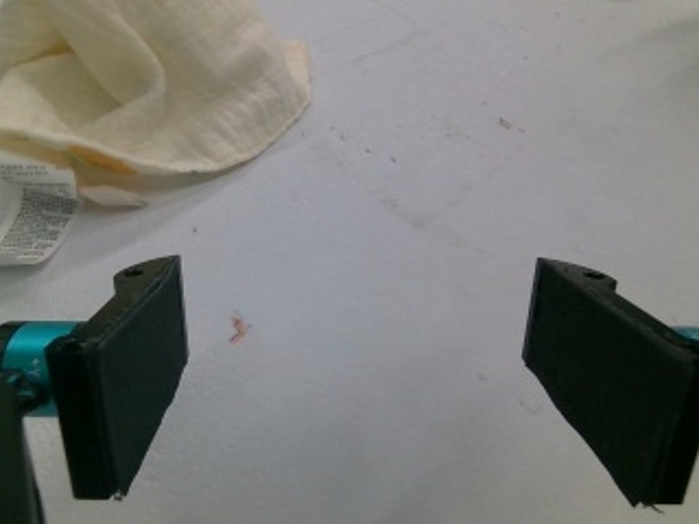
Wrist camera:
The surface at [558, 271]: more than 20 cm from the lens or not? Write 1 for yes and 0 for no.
0
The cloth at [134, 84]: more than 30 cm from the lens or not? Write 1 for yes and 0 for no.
0
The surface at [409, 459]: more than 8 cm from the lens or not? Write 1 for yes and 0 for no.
1
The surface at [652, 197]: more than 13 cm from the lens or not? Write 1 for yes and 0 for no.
1
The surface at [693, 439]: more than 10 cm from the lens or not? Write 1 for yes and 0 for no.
0
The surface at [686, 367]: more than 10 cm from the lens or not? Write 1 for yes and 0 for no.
0
